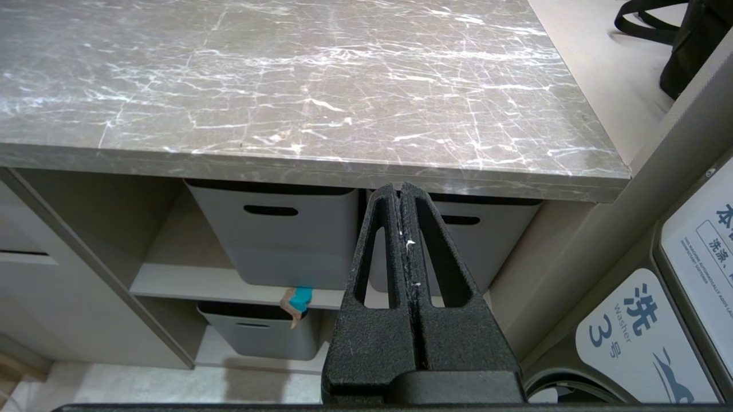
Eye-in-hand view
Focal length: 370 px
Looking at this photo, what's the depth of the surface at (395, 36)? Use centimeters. It's roughly 56.8 centimeters from the lens.
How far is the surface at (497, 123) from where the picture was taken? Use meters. Roughly 0.423 meters.
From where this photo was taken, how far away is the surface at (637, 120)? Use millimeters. It's roughly 436 millimeters from the lens.
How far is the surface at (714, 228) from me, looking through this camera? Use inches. 10.4 inches.
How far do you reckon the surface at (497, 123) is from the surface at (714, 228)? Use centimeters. Best guess: 22.0 centimeters.
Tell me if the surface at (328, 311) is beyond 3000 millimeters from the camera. no
